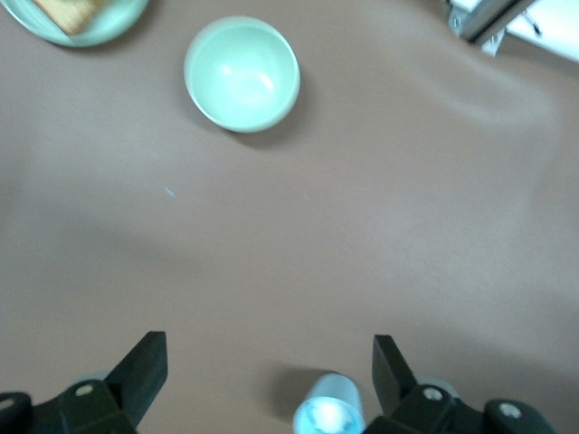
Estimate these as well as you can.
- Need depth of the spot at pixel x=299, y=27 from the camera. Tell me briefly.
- From where the picture was taken, the spot at pixel x=299, y=27 is about 18.8 inches away.
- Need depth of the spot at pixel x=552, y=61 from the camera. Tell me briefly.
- From where the picture was taken, the spot at pixel x=552, y=61 is about 19.4 inches away.
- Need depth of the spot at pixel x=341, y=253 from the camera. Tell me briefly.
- From where the picture was taken, the spot at pixel x=341, y=253 is about 18.9 inches away.
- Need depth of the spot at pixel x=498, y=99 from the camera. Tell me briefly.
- From where the picture was taken, the spot at pixel x=498, y=99 is about 19.3 inches away.
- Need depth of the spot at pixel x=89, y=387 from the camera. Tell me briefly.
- From where the picture was taken, the spot at pixel x=89, y=387 is about 4.2 inches away.
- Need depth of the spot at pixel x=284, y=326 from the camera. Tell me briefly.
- From where the picture was taken, the spot at pixel x=284, y=326 is about 18.8 inches away.
